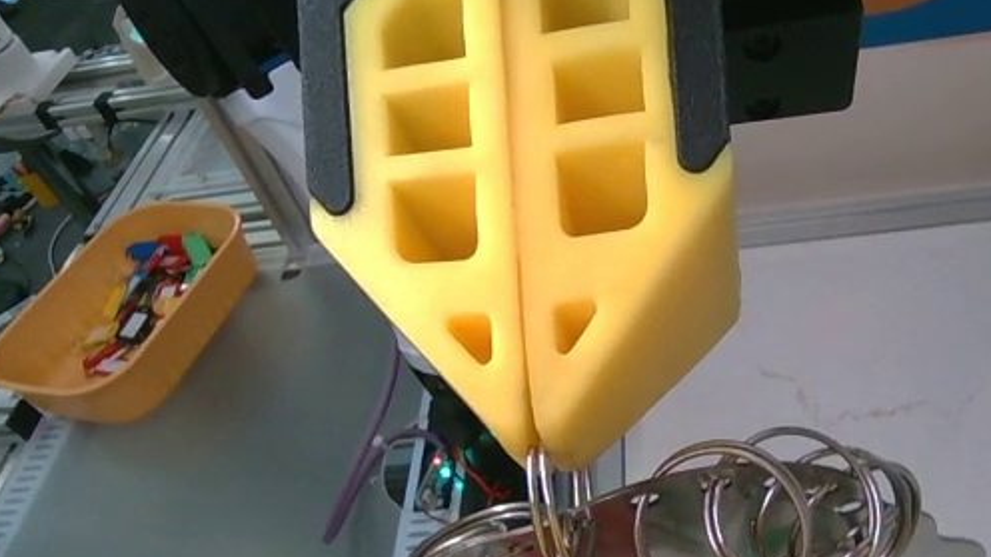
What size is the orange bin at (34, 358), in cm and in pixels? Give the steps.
Physical size ≈ 24.9 cm
Opposite edges: (40, 408), (235, 213)
Size in pixels = √((235 - 40)² + (408 - 213)²) = 276 px
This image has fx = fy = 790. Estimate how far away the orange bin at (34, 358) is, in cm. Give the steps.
Distance = focal length × physical size / size in pixels = 790 × 24.9 / 276 = 71.3 cm
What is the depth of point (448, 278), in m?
0.089
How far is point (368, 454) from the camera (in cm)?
62.9
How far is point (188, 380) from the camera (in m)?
0.724
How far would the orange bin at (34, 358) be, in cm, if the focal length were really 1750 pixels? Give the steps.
Distance = focal length × physical size / size in pixels = 1750 × 24.9 / 276 = 157.9 cm
